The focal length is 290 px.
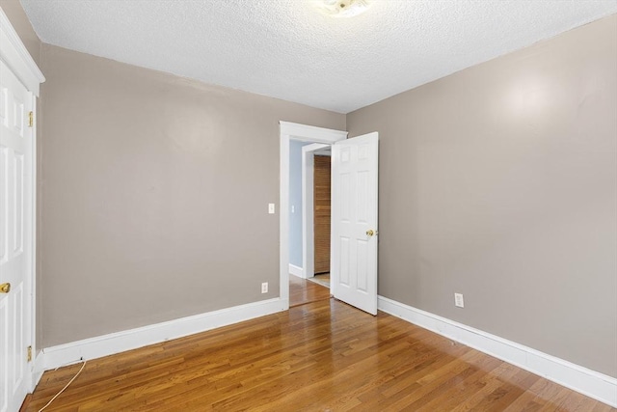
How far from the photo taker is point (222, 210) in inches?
118

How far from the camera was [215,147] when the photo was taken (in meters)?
2.96

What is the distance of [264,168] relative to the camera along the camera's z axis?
327 centimetres

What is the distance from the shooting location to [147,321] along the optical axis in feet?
8.59

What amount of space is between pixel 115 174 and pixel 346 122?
2749 mm

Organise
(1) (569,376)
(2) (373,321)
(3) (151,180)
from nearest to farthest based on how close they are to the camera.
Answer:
(1) (569,376), (3) (151,180), (2) (373,321)

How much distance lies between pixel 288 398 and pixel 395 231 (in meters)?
2.03

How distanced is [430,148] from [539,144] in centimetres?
91

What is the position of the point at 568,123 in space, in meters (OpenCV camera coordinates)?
(1.82, -0.57, 2.04)

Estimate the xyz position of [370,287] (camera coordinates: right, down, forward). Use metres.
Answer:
(0.70, 0.92, 3.30)

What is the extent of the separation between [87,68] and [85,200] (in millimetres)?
1056

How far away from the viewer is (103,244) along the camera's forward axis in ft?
7.96

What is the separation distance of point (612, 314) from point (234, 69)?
333cm

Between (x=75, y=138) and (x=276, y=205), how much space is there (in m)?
1.88

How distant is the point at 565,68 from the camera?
2053 millimetres

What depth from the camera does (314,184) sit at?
4.93 metres

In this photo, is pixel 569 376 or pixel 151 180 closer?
pixel 569 376

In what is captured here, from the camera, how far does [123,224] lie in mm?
2510

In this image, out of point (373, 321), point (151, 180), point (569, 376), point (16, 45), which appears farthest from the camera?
point (373, 321)

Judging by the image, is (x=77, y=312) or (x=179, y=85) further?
(x=179, y=85)

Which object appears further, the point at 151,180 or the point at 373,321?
the point at 373,321

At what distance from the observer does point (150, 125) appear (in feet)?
8.60

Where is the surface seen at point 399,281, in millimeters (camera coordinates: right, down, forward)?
(1009, 833, 3227)
